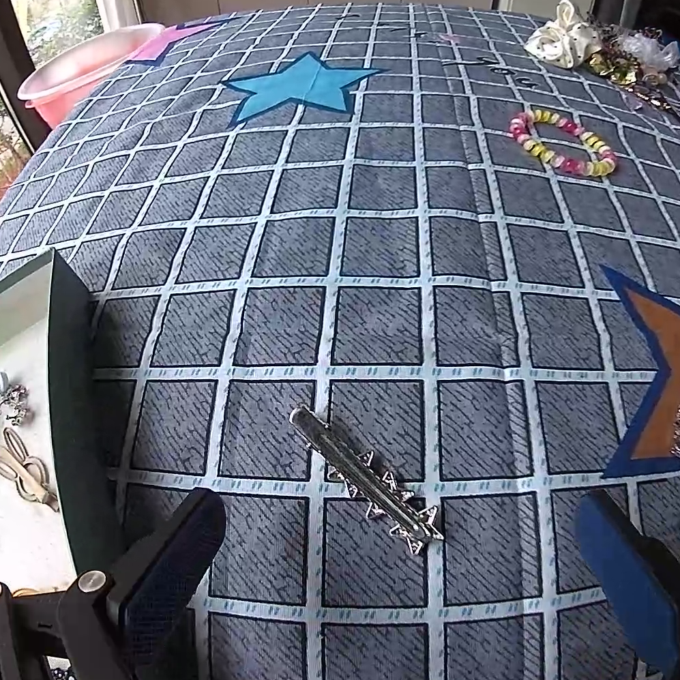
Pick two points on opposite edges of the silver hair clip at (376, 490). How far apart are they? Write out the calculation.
Real size ~ 6.3 cm
Endpoints: (290, 417), (437, 541)
Size in pixels = sqrt((437 - 290)**2 + (541 - 417)**2) = 192 px
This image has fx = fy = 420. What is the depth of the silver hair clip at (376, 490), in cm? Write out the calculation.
Depth = focal length * real size / size in pixels = 420 * 6.3 / 192 = 13.8 cm
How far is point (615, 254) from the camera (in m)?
0.191
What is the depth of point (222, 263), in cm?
17.6
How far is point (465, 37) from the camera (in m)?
0.327
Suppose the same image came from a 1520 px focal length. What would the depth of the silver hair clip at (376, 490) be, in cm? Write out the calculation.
Depth = focal length * real size / size in pixels = 1520 * 6.3 / 192 = 49.9 cm
